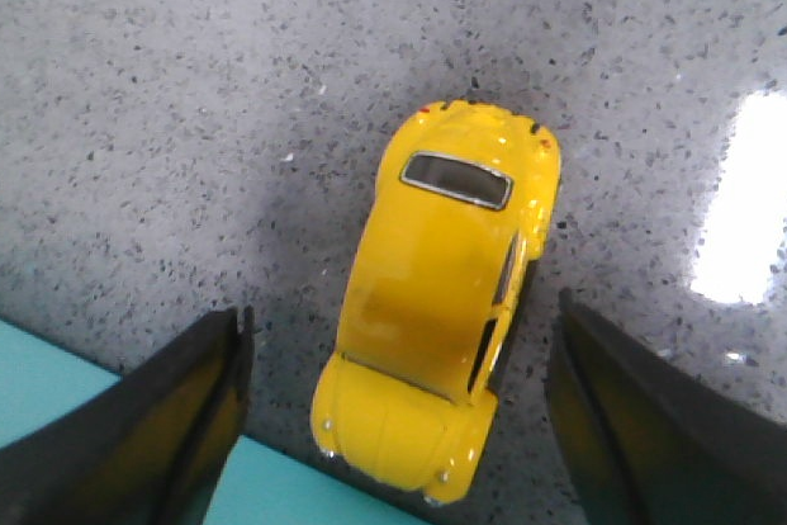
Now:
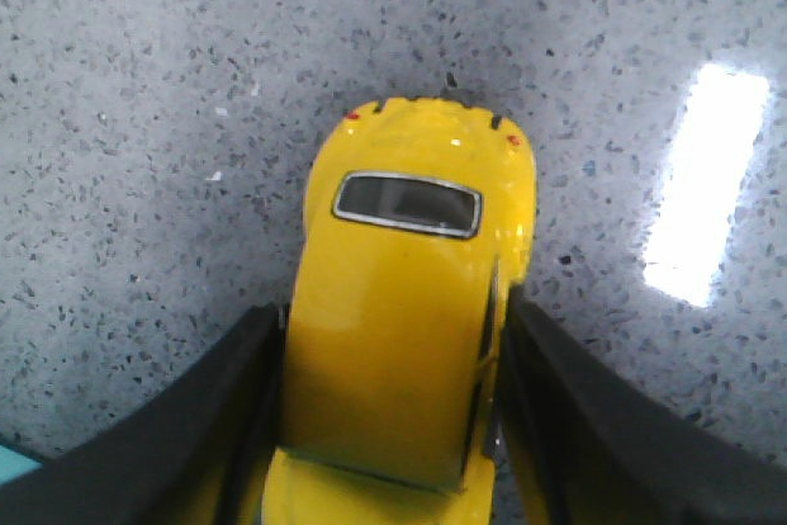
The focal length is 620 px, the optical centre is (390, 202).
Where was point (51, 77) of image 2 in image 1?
[164, 79]
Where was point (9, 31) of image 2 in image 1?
[133, 42]
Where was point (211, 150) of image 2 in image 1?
[285, 136]
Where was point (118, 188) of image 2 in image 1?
[212, 166]
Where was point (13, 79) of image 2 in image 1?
[134, 80]
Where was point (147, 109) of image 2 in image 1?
[238, 104]
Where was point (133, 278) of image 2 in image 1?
[221, 238]
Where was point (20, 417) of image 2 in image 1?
[125, 350]
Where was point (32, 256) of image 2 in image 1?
[141, 220]
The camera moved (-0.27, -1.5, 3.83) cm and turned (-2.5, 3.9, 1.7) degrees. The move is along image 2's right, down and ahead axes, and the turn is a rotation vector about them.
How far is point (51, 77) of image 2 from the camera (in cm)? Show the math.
Same point in image 1: (164, 79)
Lens distortion: small
Corrected for the turn = (164, 79) rotated by (2.5, -3.9, -1.7) degrees = (108, 54)
Parallax in x = 108 - 51 = 57 px
Pixels from centre = 108 - 390 = -282 px
Depth = (focal length × move right - pixels from centre × move ahead) / parallax = (620 × (-0.27) - (-282) × 3.83) / 57 = (-167.4 - (-1080.06)) / 57 = 912.66 / 57 = 16.0 cm
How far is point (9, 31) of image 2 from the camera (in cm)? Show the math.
Same point in image 1: (133, 42)
Lens distortion: small
Corrected for the turn = (133, 42) rotated by (2.5, -3.9, -1.7) degrees = (73, 16)
Parallax in x = 73 - 9 = 64 px
Pixels from centre = 73 - 390 = -317 px
Depth = (focal length × move right - pixels from centre × move ahead) / parallax = (620 × (-0.27) - (-317) × 3.83) / 64 = (-167.4 - (-1214.11)) / 64 = 1046.71 / 64 = 16.4 cm
